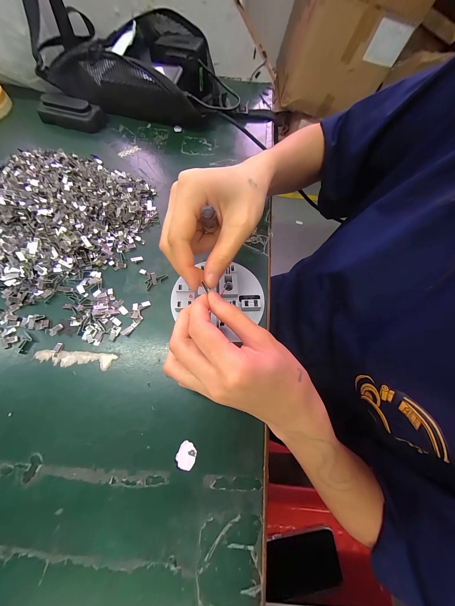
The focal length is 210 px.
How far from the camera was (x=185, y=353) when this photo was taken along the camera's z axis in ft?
0.488

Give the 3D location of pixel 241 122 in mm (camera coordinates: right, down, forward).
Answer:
(27, -331, 385)

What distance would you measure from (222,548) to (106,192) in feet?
1.308

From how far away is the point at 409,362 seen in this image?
0.172 metres

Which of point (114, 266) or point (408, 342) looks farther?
point (114, 266)

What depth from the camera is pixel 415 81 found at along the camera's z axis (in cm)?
20.5

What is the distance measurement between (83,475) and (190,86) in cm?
56.2

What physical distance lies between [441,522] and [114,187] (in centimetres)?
46.6

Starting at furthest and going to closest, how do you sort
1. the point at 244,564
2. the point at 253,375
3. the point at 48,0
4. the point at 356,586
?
the point at 48,0 > the point at 356,586 > the point at 244,564 > the point at 253,375

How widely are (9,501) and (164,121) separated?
84.4 cm

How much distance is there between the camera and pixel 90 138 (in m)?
0.361

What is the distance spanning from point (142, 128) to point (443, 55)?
155.9 centimetres

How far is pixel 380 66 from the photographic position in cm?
93.9

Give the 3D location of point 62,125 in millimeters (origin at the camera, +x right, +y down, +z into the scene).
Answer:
(-286, -308, 365)

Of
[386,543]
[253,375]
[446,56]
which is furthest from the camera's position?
[446,56]

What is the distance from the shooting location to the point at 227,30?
0.386 metres

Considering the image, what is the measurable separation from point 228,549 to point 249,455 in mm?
65

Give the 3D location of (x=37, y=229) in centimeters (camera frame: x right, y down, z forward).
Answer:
(-23.1, -9.0, 25.6)

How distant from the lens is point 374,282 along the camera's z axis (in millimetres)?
198

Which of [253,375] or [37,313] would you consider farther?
[37,313]

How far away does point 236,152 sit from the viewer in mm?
363

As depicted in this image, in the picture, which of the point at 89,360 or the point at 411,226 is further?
the point at 89,360

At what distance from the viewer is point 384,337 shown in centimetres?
19.1
